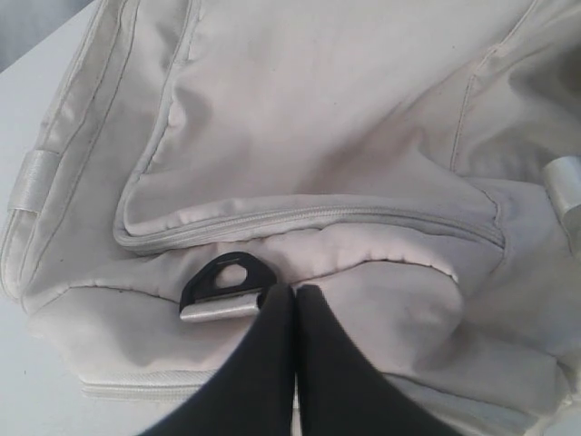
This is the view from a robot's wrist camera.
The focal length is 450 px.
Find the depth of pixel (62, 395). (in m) I'd say 0.359 metres.
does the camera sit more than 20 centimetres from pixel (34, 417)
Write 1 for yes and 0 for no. 1
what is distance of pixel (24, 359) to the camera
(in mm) Close to 379 millimetres.
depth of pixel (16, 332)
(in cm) It's roughly 39.2 centimetres from the lens.
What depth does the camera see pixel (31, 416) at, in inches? 13.9 inches or so.
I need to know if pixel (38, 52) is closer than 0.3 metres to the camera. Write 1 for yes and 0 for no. 0
